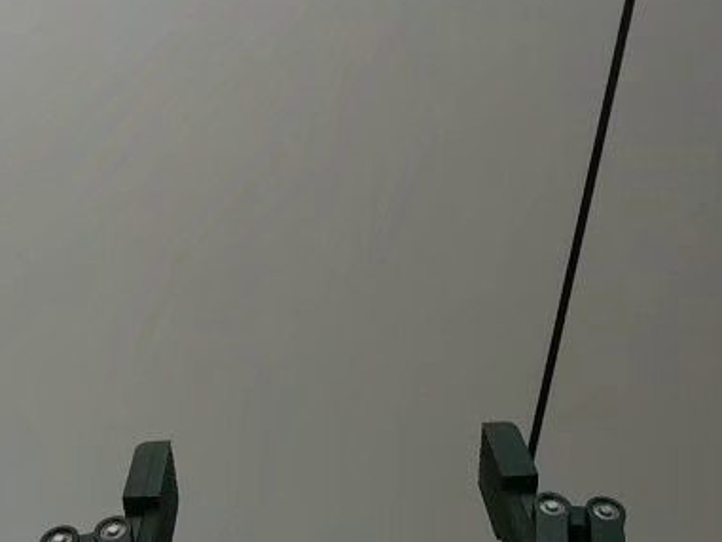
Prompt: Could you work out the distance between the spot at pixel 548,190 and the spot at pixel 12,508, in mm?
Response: 369 mm

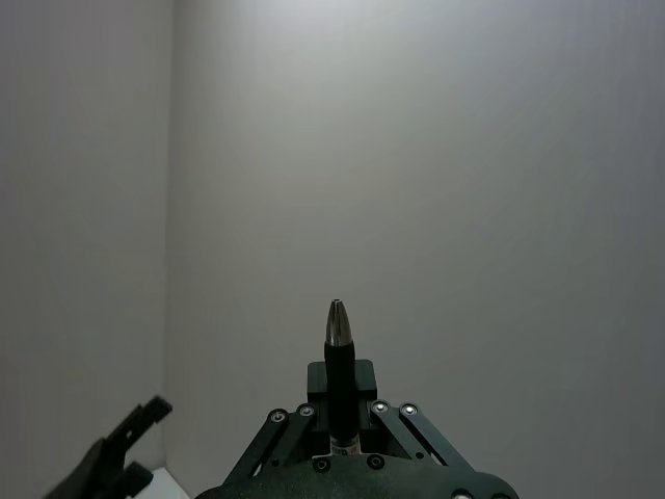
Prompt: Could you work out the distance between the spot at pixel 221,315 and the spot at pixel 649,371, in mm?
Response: 601 mm

